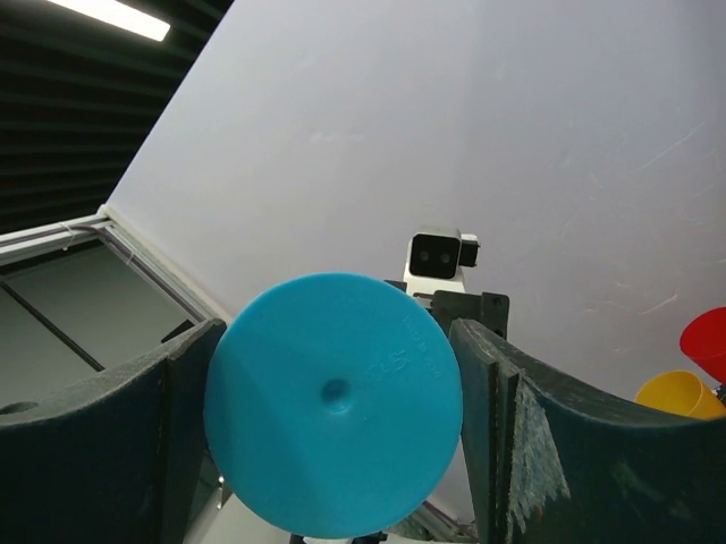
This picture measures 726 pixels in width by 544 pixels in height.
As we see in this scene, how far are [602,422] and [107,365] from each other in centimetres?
324.3

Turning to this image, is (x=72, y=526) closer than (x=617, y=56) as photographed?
Yes

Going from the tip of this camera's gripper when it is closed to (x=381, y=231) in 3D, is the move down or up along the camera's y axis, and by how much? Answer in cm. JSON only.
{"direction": "up", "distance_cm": 9.0}

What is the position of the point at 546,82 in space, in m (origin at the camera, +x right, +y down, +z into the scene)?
(0.258, -0.275, 0.627)

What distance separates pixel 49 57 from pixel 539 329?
2.48 meters

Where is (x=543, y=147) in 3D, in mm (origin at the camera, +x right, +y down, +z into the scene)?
(265, -189, 653)

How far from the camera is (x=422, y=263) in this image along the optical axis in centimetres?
39.3

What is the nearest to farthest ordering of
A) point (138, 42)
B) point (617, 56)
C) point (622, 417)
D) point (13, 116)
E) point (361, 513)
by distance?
point (622, 417) → point (361, 513) → point (617, 56) → point (13, 116) → point (138, 42)

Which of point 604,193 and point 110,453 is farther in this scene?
point 604,193

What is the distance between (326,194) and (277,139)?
0.384ft

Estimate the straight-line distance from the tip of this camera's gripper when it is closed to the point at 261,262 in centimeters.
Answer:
66.6

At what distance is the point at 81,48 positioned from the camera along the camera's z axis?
7.057 ft

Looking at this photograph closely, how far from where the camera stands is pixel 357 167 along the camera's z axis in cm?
71.0

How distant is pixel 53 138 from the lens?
251.2 centimetres

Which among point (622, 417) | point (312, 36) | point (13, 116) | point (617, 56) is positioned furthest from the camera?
point (13, 116)

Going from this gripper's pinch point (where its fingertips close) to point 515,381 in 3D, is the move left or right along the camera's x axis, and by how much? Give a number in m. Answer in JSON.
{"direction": "right", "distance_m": 0.039}

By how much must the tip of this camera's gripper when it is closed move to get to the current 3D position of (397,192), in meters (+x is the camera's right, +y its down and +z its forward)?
(0.062, -0.151, 0.561)

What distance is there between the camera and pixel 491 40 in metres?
0.62

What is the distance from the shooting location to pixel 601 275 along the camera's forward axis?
691 millimetres

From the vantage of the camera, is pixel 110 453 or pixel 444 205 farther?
pixel 444 205

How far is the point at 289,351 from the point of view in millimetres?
126

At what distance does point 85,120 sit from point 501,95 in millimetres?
2729

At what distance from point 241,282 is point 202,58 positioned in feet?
1.23

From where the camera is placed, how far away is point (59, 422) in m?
0.06

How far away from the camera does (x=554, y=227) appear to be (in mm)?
683

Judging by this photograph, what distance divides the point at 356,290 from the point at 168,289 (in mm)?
763

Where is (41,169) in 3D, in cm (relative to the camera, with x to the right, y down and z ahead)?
(-188.4, -62.5, 257.7)
